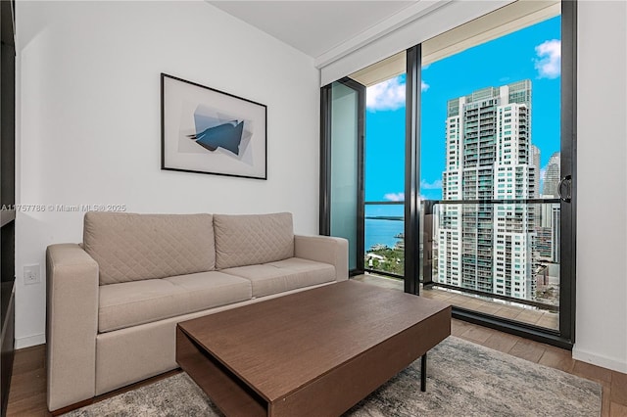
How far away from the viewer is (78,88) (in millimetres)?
2121

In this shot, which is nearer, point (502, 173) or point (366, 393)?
point (366, 393)

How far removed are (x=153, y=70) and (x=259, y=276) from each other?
1.81 m

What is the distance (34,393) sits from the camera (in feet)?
4.74

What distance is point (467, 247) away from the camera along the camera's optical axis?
2689mm

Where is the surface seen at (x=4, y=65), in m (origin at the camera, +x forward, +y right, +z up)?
(1.72, -1.70, 0.79)

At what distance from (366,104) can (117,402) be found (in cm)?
326

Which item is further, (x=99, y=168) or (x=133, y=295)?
(x=99, y=168)

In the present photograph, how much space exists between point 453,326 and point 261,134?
2.45m

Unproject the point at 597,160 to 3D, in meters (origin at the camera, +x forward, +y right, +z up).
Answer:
(1.88, 1.71, 0.29)

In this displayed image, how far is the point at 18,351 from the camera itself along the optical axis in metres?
1.88

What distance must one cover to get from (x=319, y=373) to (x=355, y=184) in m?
2.86

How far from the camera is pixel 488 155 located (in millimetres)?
2504

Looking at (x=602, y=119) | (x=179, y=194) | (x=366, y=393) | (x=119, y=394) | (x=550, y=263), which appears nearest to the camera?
(x=366, y=393)

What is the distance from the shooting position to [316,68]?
378 cm

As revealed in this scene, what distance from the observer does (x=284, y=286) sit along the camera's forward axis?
2209mm

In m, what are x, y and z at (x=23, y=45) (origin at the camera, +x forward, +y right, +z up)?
(1.93, -1.80, 1.01)

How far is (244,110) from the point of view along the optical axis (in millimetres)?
3035

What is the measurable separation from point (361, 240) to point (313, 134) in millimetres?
1384

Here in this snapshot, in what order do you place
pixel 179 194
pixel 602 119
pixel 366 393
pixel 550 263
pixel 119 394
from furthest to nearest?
pixel 179 194 > pixel 550 263 > pixel 602 119 > pixel 119 394 > pixel 366 393

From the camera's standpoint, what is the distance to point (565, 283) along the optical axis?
6.66ft

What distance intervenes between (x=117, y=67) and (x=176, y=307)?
182 cm
